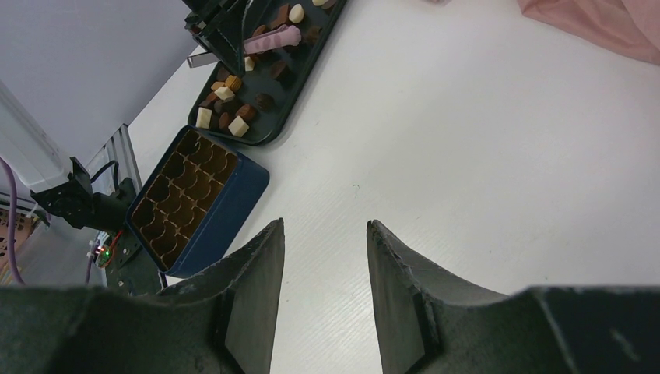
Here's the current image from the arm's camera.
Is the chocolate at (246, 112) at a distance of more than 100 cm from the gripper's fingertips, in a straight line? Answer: No
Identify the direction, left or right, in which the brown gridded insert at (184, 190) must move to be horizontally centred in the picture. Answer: Right
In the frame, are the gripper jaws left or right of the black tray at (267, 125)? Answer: Right
